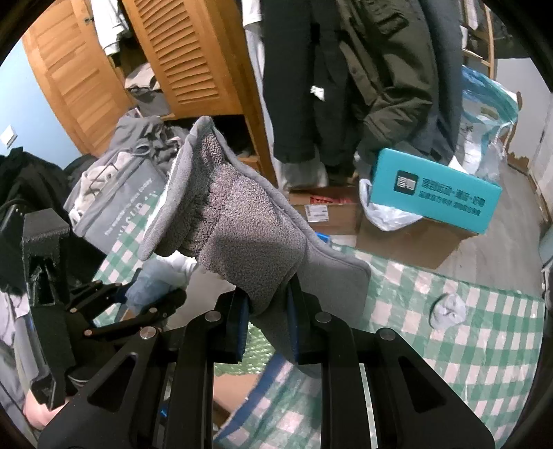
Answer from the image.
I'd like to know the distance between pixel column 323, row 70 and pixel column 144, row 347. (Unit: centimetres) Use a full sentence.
The 3D distance between pixel column 323, row 70 and pixel column 144, row 347 comes to 54 centimetres.

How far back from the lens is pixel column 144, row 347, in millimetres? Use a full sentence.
The z-distance from the camera to pixel column 144, row 347 is 56 millimetres.

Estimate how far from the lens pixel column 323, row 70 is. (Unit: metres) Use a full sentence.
Relative to the camera, pixel column 323, row 70 sits at a depth of 0.39 metres.

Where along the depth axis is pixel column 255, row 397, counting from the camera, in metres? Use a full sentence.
Pixel column 255, row 397 appears at a camera distance of 0.23 metres.

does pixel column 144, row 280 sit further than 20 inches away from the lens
no

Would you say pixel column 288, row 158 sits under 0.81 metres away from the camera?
yes

